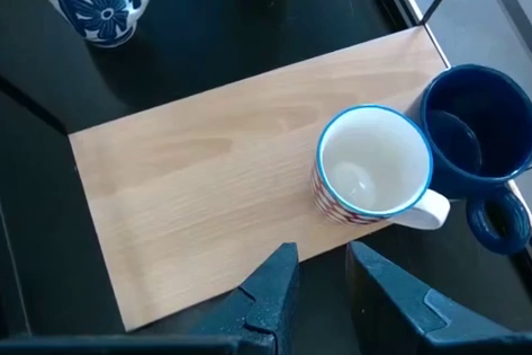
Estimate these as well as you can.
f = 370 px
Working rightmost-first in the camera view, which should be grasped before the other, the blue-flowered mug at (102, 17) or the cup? the cup
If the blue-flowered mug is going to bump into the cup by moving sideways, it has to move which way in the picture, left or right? right
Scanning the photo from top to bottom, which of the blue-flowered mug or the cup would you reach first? the blue-flowered mug
